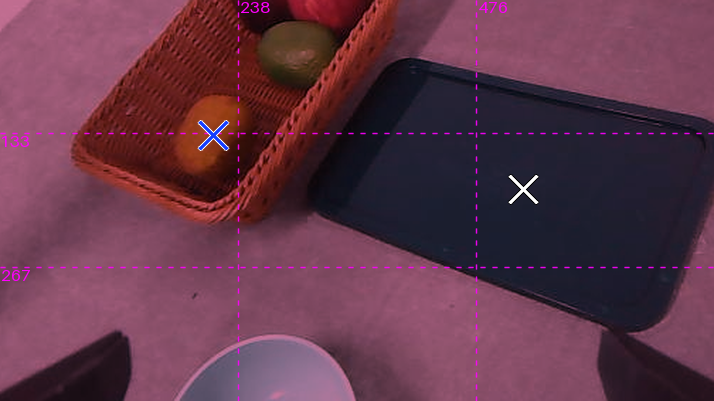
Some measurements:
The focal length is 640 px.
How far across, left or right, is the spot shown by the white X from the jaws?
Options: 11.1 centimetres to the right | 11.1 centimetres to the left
11.1 centimetres to the right
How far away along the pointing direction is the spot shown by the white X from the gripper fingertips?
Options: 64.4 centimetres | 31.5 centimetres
31.5 centimetres
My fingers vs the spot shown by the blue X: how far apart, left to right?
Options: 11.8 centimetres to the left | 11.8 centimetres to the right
11.8 centimetres to the left
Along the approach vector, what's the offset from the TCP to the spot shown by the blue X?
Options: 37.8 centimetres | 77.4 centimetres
37.8 centimetres
